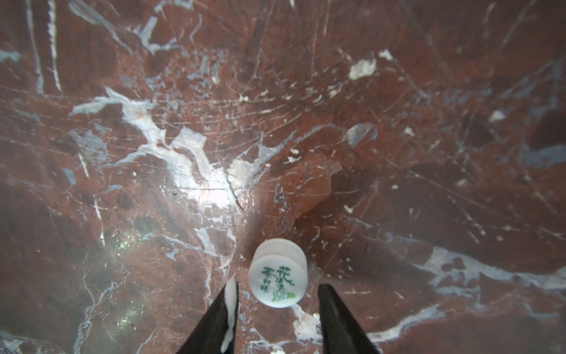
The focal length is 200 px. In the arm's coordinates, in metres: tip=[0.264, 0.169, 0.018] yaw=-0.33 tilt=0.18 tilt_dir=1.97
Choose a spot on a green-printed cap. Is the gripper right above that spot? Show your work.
Green-printed cap: pixel (277, 280)
Where the gripper would land: (277, 292)
Error right in the image ~ 0.000 m
Error up in the image ~ 0.006 m
Image right, in the arm's axes = (cos(yaw), sin(yaw)) = (cos(-0.33), sin(-0.33)) = (0.946, -0.324)
Image up, in the arm's axes = (-sin(yaw), cos(yaw)) = (0.324, 0.946)
Move = error right * image right + error up * image up = 0.000 * (0.946, -0.324) + 0.006 * (0.324, 0.946) = (0.002, 0.006) m
Target = tip + move = (0.264, 0.169) + (0.002, 0.006) = (0.266, 0.175) m
Distance to move = sqrt(0.002**2 + 0.006**2) = 0.006 m
Lined up (within 0.02 m)? 0.006 < 0.02, so yes
